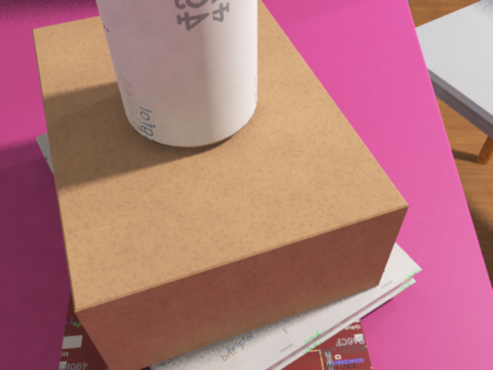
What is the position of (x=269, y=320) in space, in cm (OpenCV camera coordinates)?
(1.2, 6.8, 25.3)

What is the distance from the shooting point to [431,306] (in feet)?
0.95

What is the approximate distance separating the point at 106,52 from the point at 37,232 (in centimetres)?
12.6

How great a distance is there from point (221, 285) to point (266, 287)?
2.5 centimetres

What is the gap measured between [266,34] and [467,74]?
465 mm

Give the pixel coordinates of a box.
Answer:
(207, 208)

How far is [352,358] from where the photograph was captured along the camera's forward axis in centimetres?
26.0

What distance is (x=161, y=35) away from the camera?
0.19 metres

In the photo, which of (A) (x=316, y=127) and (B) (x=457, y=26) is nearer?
(A) (x=316, y=127)

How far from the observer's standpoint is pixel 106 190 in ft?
0.73

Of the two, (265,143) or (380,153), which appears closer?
(265,143)

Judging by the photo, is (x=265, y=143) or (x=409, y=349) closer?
(x=265, y=143)

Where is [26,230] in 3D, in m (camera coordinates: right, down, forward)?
(-0.143, 0.030, 0.327)

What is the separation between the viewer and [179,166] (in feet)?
0.76

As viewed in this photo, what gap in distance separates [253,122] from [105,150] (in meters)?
0.07

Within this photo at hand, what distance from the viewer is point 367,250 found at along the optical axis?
0.23 metres

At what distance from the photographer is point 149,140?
0.795 feet

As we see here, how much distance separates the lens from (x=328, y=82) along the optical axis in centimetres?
41.9
